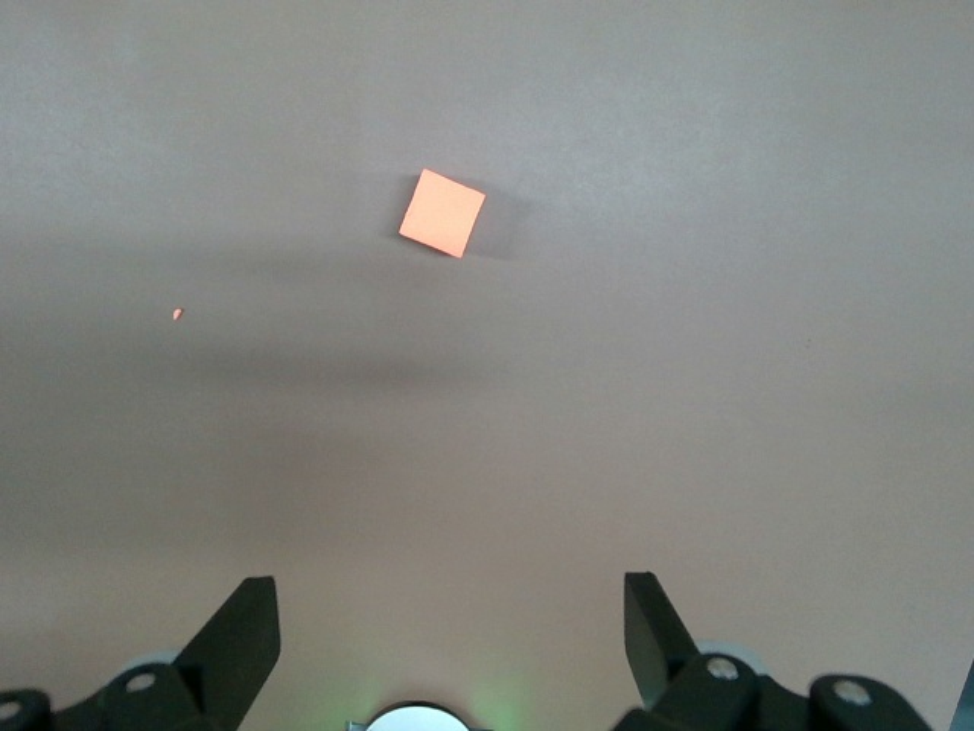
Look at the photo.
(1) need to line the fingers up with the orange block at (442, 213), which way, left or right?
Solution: left
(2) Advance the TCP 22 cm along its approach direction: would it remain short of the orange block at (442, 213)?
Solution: yes
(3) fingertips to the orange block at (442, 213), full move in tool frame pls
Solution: 2.9 cm to the left, 15.3 cm up, 37.9 cm forward
